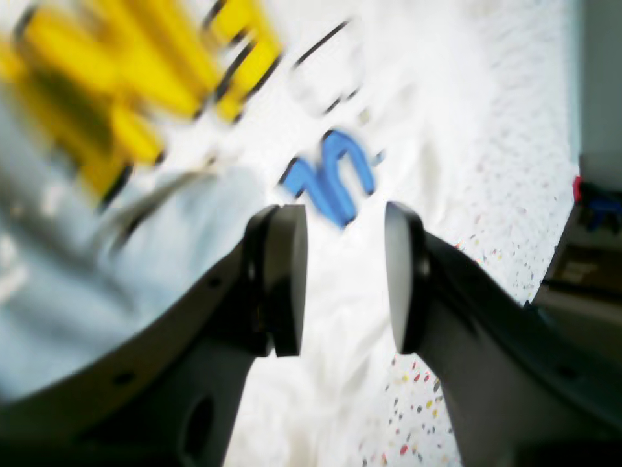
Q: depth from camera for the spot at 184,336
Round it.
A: Approximately 7 cm.
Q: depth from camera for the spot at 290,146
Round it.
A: Approximately 24 cm.
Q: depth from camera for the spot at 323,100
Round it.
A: Approximately 25 cm.
